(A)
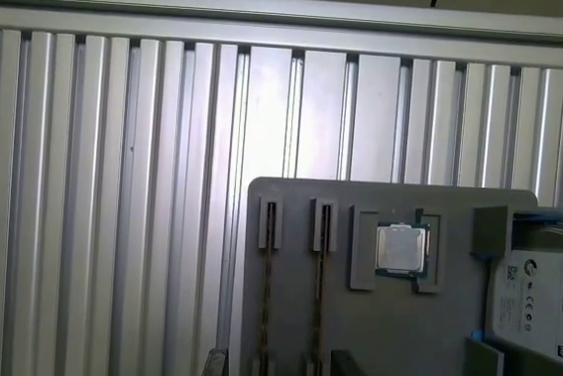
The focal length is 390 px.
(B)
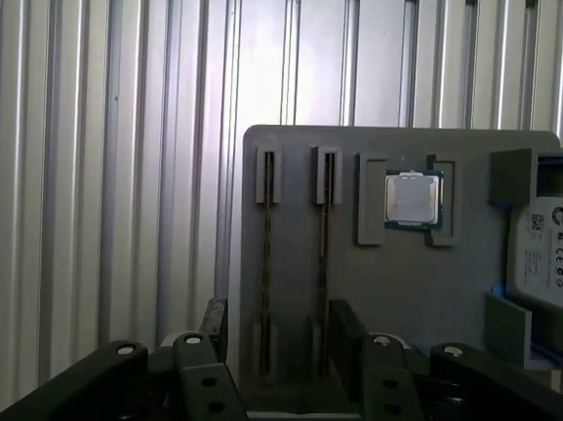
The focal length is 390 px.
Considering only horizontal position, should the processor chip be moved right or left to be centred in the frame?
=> left
